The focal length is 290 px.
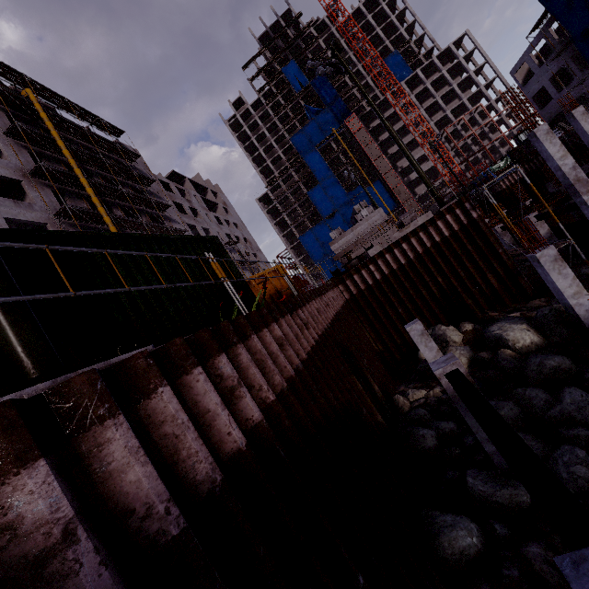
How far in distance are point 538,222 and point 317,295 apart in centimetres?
1747

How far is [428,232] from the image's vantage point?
15.3 metres

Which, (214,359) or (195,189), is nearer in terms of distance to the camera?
(214,359)

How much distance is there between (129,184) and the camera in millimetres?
35844

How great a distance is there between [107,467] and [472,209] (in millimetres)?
17187

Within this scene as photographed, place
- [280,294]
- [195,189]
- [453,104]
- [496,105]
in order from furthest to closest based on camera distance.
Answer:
[453,104] → [496,105] → [195,189] → [280,294]

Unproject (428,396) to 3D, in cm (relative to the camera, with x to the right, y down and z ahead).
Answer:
(504, 383, 1108)

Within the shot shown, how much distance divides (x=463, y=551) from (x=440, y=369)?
324 centimetres

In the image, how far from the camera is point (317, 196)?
73.7 metres

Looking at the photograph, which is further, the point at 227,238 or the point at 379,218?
the point at 227,238

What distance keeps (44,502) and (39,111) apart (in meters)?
36.2

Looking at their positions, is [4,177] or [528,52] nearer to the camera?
[4,177]

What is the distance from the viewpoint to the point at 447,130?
7088cm

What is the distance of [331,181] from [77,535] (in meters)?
77.5

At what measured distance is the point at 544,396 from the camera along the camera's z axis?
848cm

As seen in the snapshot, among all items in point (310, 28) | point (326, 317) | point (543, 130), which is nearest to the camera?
point (326, 317)

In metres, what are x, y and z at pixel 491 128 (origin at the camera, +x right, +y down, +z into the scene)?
(46.00, -38.71, 68.62)

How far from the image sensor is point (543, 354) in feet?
32.6

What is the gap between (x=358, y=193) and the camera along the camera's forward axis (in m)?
71.3

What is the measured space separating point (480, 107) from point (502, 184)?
163ft

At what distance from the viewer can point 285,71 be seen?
76938 millimetres

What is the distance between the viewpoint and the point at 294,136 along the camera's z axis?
255ft

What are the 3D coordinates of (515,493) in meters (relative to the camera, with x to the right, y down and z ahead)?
(4.53, 4.08, 6.02)
